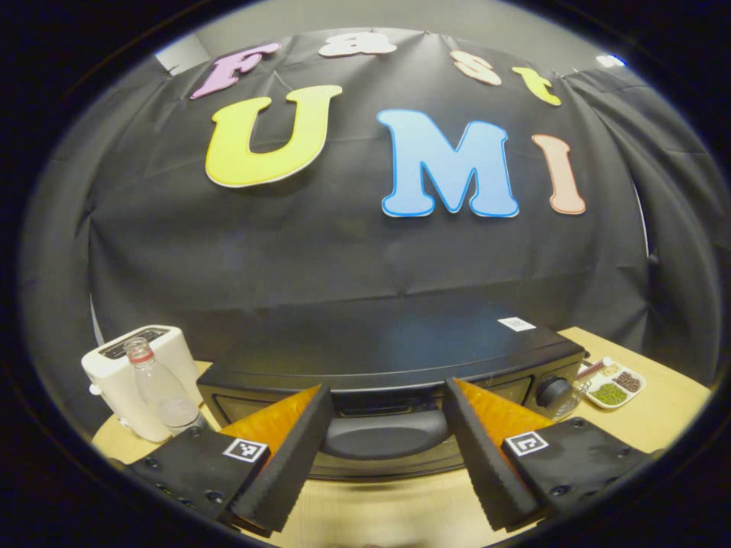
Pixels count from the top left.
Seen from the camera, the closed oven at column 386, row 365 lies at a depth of 7.0 inches.
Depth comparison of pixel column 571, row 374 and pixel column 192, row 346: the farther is pixel column 192, row 346.
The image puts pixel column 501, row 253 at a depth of 20.5 inches.
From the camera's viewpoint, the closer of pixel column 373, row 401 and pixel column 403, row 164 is pixel column 373, row 401.
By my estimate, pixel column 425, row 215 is 19.9 inches from the camera.
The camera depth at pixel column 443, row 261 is 20.2 inches.
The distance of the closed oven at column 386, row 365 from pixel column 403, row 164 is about 19.2 inches.
